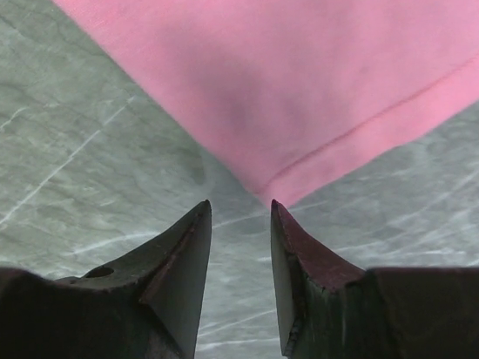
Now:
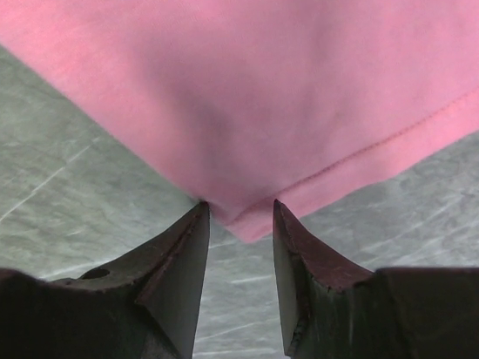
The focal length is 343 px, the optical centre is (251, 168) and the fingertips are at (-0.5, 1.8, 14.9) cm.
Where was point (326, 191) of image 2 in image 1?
[352, 155]
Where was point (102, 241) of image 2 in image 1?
[133, 212]
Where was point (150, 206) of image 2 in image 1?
[181, 172]
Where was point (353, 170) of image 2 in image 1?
[379, 132]
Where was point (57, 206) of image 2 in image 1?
[91, 173]
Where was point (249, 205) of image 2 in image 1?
[278, 170]
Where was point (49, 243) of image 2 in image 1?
[83, 214]
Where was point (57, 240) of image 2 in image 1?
[90, 210]
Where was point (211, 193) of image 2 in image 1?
[240, 157]
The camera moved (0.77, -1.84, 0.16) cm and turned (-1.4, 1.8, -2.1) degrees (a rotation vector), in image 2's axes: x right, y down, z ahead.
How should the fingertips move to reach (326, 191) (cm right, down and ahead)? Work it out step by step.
Match in image 1: (352, 155)
Lens distortion: small
With the camera's turn undone = (352, 155) rotated by (1.4, -1.8, 2.1) degrees = (341, 150)
Shift in y = 150 - 191 = -41 px
Pixels from centre = 150 - 168 = -18 px
Depth = (focal length * move down - pixels from centre * move ahead) / shift = (343 * (-1.84) - (-18) * 0.16) / (-41) = (-631.12 - (-2.88)) / (-41) = -628.24 / (-41) = 15.3 cm
Right of the camera = (x - centre x) * depth / focal length = (326 - 251) * 15.3 / 343 = 3.3 cm
Down from the camera = (y - centre y) * depth / focal length = (191 - 168) * 15.3 / 343 = 1.0 cm
From the fingertips = (right, down, depth) - fingertips = (3.3, 1.0, 15.3) - (-0.5, 1.8, 14.9) = (3.8, -0.8, 0.4) cm
Between the fingers? maybe
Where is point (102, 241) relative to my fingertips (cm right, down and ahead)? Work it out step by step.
Match in image 1: (133, 212)
Lens distortion: small
With the camera's turn undone = (133, 212) rotated by (1.4, -1.8, 2.1) degrees = (120, 199)
Shift in y = 199 - 241 = -42 px
Pixels from centre = 199 - 168 = 31 px
Depth = (focal length * move down - pixels from centre * move ahead) / shift = (343 * (-1.84) - 31 * 0.16) / (-42) = (-631.12 - 4.96) / (-42) = -636.08 / (-42) = 15.1 cm
Right of the camera = (x - centre x) * depth / focal length = (102 - 251) * 15.1 / 343 = -6.6 cm
Down from the camera = (y - centre y) * depth / focal length = (241 - 168) * 15.1 / 343 = 3.2 cm
From the fingertips = (right, down, depth) - fingertips = (-6.6, 3.2, 15.1) - (-0.5, 1.8, 14.9) = (-6.1, 1.4, 0.2) cm
Between the fingers? no
